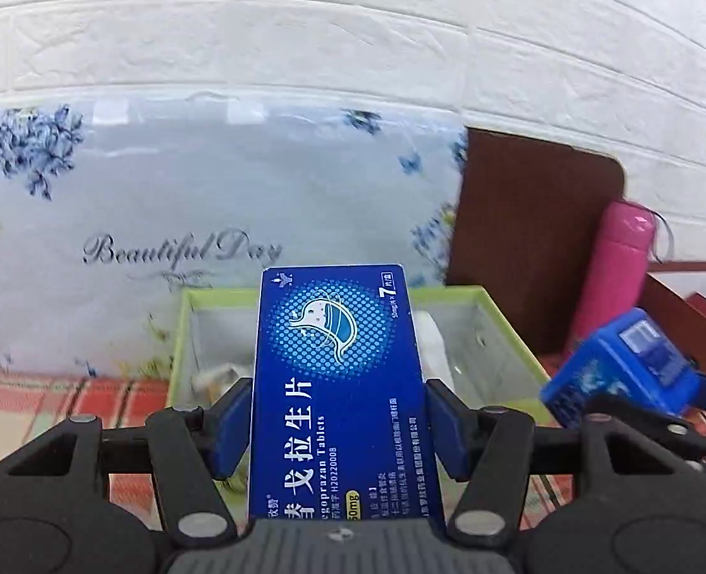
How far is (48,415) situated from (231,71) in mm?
340

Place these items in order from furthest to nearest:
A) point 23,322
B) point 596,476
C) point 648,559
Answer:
point 23,322 > point 596,476 > point 648,559

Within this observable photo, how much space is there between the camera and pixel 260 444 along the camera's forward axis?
5.01 inches

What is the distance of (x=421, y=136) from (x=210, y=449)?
1.105 ft

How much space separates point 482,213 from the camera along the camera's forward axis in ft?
1.407

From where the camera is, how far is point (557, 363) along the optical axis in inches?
20.27

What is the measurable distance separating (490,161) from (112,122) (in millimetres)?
325

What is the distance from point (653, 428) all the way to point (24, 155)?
1.465 feet

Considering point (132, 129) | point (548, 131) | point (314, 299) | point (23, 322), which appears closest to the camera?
point (314, 299)

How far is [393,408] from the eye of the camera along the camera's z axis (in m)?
0.137

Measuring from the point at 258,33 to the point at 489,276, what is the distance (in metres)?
0.316

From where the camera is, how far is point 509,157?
1.337ft

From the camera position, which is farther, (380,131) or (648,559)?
(380,131)

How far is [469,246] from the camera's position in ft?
1.450

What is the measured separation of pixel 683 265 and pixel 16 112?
814 millimetres

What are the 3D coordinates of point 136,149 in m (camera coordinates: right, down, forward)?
(-0.170, -0.107, 0.329)

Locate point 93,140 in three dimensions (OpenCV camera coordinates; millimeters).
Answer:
(-204, -115, 316)

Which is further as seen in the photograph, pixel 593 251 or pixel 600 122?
pixel 593 251

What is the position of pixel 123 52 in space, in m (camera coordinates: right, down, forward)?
(-0.184, -0.188, 0.311)

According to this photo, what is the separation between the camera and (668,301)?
455 millimetres

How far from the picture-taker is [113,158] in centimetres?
32.7

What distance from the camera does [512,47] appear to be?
379 millimetres

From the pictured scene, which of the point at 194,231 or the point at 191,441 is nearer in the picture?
the point at 191,441
